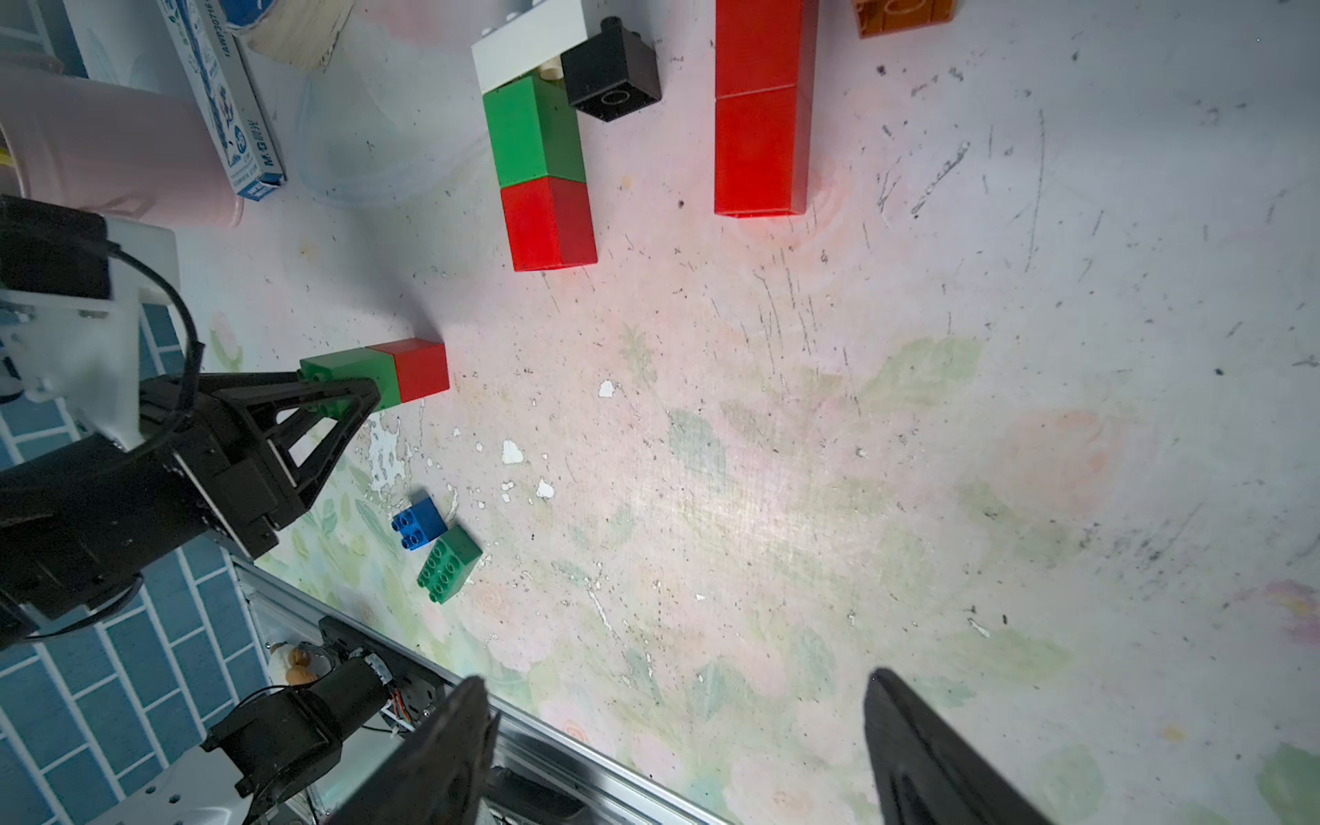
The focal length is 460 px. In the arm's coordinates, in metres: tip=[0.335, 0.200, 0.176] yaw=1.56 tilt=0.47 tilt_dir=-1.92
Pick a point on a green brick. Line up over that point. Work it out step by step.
Green brick: pixel (529, 113)
Where the gripper would land: (812, 436)
Offset right in the picture ≈ -0.138 m
Offset up in the picture ≈ 0.142 m
Picture right, in the arm's axes = (cos(yaw), sin(yaw)) = (cos(1.56), sin(1.56)) = (0.011, 1.000)
Picture up, in the arm's axes = (-sin(yaw), cos(yaw)) = (-1.000, 0.011)
Move = offset right × picture right + offset up × picture up = -0.138 × (0.011, 1.000) + 0.142 × (-1.000, 0.011) = (-0.144, -0.136) m
Target = tip + move = (0.335, 0.200) + (-0.144, -0.136) = (0.191, 0.064) m
Distance to move = √((-0.144)² + (-0.136)²) = 0.198 m
Already lined up (within 0.02 m)? 0.198 ≥ 0.02, so no
